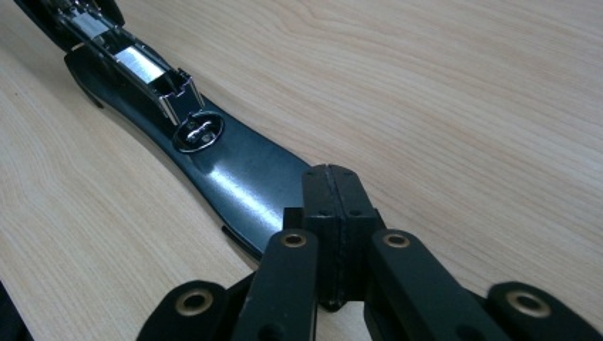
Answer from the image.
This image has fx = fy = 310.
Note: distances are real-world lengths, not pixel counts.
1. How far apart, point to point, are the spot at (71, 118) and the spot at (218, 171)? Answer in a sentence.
The distance separating the spot at (71, 118) and the spot at (218, 171) is roughly 12.4 cm.
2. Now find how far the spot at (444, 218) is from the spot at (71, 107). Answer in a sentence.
The distance separating the spot at (71, 107) and the spot at (444, 218) is roughly 23.9 cm.
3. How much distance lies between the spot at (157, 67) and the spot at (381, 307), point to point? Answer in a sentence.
Measured point to point, the spot at (157, 67) and the spot at (381, 307) are 15.1 cm apart.
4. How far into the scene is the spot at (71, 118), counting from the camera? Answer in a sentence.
The distance from the camera to the spot at (71, 118) is 20.0 cm.
